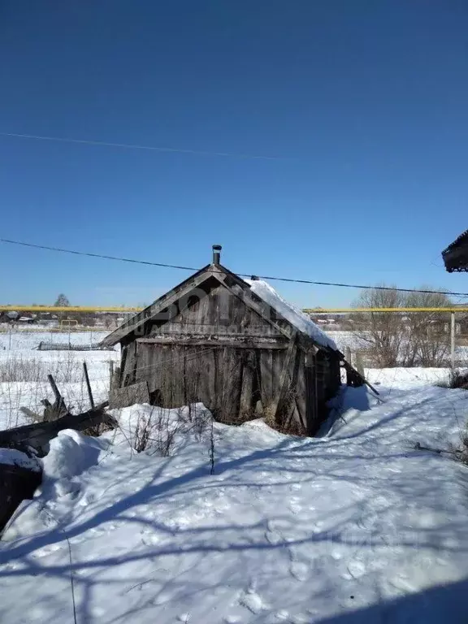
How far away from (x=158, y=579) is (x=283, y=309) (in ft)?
22.0

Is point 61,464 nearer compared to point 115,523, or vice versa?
point 115,523

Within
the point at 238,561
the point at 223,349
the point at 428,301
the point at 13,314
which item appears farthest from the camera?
the point at 13,314

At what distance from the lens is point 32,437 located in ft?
18.7

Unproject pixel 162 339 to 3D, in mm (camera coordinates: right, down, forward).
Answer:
(-1697, 642, 10016)

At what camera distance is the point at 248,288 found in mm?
9367

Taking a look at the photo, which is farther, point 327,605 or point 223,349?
point 223,349

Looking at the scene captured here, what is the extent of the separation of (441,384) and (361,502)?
12665mm

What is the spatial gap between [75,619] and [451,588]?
2.66 meters

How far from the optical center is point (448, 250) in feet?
16.1

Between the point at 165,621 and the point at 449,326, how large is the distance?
2790 cm

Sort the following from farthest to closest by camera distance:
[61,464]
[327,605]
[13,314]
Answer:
[13,314]
[61,464]
[327,605]

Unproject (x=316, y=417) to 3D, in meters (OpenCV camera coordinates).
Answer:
(1.91, 2.44, 9.84)

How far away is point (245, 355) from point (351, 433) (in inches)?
111

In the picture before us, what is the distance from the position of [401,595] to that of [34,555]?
3.06 meters

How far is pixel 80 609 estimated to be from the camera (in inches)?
121

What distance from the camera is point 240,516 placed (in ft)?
14.1

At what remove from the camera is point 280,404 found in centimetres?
902

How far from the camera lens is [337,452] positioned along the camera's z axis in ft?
23.5

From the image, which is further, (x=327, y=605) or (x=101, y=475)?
(x=101, y=475)

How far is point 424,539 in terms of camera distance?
3770mm

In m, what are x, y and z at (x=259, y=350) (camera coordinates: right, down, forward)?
(0.57, 0.86, 9.45)

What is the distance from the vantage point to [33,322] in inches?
2117
